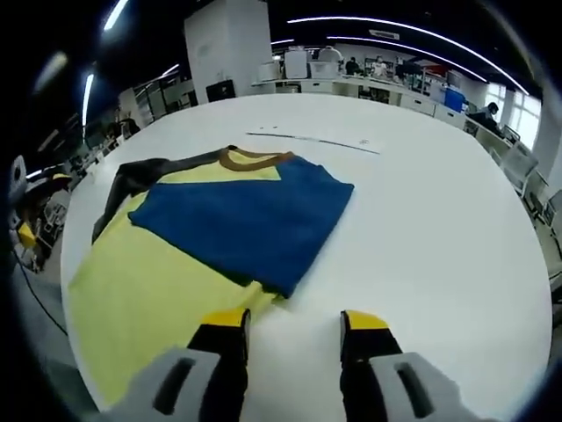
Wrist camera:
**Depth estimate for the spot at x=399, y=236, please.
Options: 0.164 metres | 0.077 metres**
0.164 metres

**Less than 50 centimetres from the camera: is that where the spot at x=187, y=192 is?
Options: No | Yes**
Yes

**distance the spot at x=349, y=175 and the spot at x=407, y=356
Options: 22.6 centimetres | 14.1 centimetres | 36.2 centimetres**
22.6 centimetres

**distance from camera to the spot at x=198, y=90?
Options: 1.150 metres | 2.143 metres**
2.143 metres

